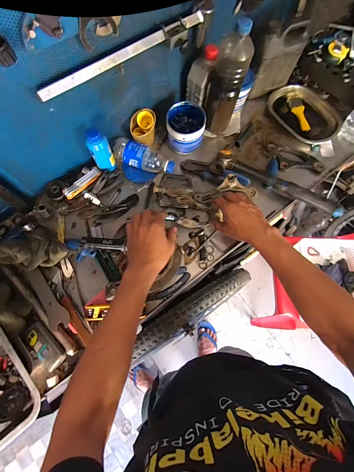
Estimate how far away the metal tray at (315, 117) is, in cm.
71.4
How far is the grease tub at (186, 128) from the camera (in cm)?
66.0
